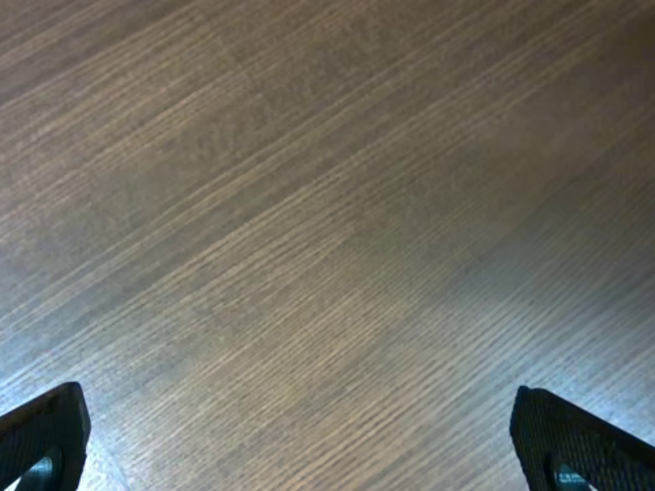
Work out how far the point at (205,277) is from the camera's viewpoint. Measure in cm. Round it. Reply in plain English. The camera sees the point at (205,277) at a depth of 23 cm.
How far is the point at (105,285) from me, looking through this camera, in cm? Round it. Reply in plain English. From the lens, the point at (105,285) is about 22 cm away.
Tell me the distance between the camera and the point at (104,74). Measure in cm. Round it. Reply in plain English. As far as I can tell, the point at (104,74) is 23 cm from the camera.
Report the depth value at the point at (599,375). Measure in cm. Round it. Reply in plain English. The depth at the point at (599,375) is 24 cm.
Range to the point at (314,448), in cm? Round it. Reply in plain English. The z-distance from the camera to the point at (314,448) is 22 cm.
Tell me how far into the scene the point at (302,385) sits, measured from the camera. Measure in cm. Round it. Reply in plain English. From where the picture was taken, the point at (302,385) is about 22 cm away.
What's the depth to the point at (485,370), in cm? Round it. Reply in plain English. From the viewpoint of this photo, the point at (485,370) is 23 cm away.
